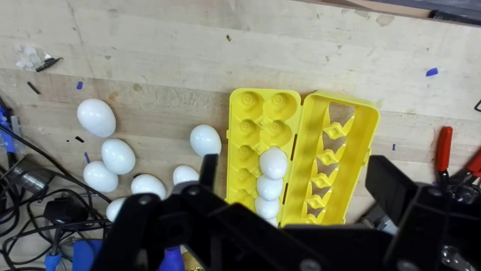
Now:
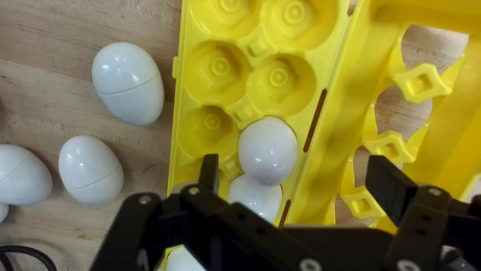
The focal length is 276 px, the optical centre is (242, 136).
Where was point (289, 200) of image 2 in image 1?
[287, 183]
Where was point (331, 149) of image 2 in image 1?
[305, 156]
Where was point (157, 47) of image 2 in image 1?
[214, 121]
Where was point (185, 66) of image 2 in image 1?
[231, 133]
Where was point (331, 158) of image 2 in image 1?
[306, 160]
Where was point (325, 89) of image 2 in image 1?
[296, 134]
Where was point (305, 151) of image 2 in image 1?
[291, 160]
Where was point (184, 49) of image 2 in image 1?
[231, 127]
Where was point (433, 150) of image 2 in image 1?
[349, 154]
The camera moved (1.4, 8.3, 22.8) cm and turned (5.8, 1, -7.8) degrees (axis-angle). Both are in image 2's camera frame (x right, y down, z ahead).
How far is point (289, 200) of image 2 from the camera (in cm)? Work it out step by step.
Match in image 1: (287, 183)
Lens distortion: small
With the camera's turn undone = (287, 183) rotated by (-5.8, -1, 7.8) degrees = (274, 218)
Disparity in y = 218 - 200 = 18 px
Pixels from centre = 218 - 136 = 82 px
Depth = (focal length * move down - pixels from centre * move ahead) / disparity = (276 * 8.3 - 82 * 22.8) / 18 = (2290.8 - 1869.6) / 18 = 421.2 / 18 = 23.4 cm
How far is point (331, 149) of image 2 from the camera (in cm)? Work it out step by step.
Match in image 1: (305, 156)
Lens distortion: small
With the camera's turn undone = (305, 156) rotated by (-5.8, -1, 7.8) degrees = (296, 192)
Disparity in y = 192 - 149 = 43 px
Pixels from centre = 192 - 136 = 56 px
Depth = (focal length * move down - pixels from centre * move ahead) / disparity = (276 * 8.3 - 56 * 22.8) / 43 = (2290.8 - 1276.8) / 43 = 1014 / 43 = 23.6 cm
